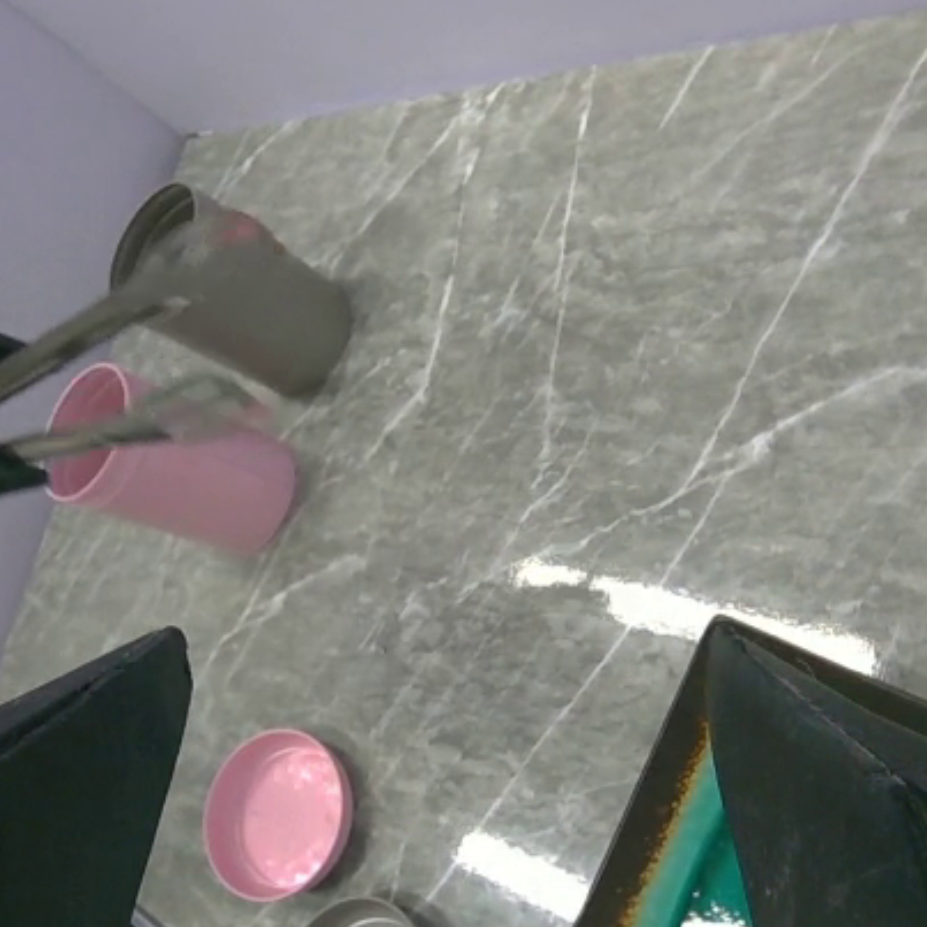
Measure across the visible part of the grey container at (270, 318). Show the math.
Actual span: about 10.6 cm
Edge pixels: (202, 354), (266, 229)
Span in pixels = sqrt((266 - 202)^2 + (354 - 229)^2) = 140 px
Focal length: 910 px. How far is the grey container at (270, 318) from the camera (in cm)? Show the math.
Depth = focal length * actual span / span in pixels = 910 * 10.6 / 140 = 68.9 cm
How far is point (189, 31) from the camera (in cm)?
80.4
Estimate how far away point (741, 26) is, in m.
0.576
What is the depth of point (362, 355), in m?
0.720
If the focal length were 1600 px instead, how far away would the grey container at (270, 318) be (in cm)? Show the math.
Depth = focal length * actual span / span in pixels = 1600 * 10.6 / 140 = 121.1 cm
